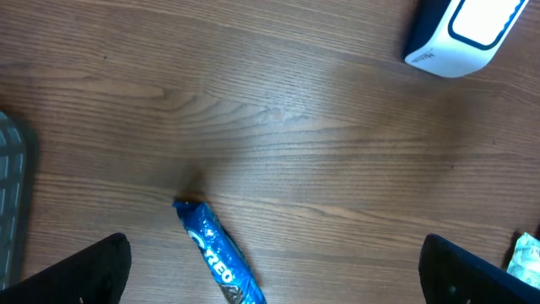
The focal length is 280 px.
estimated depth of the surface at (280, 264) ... 390 mm
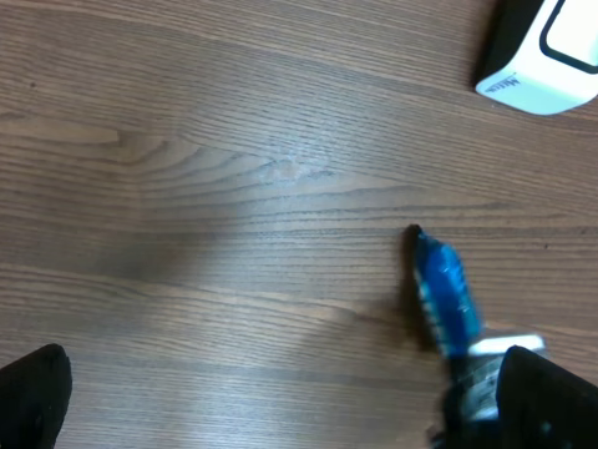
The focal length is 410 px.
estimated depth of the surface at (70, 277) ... 333 mm
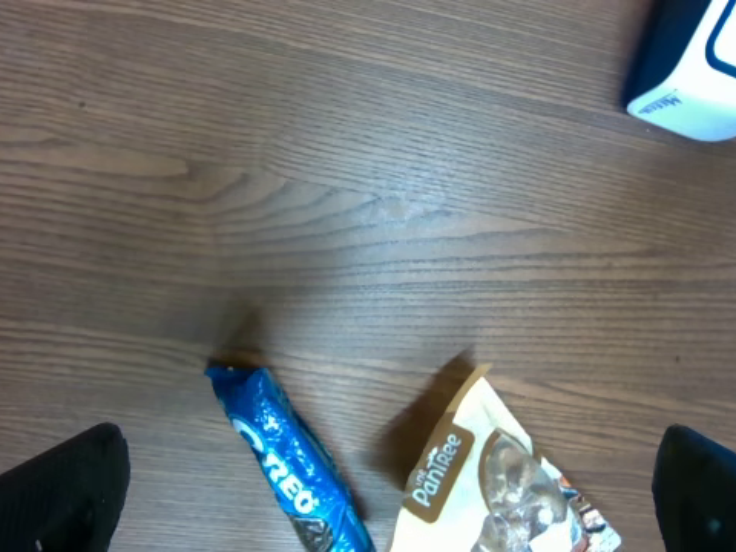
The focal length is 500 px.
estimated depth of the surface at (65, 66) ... 323 mm
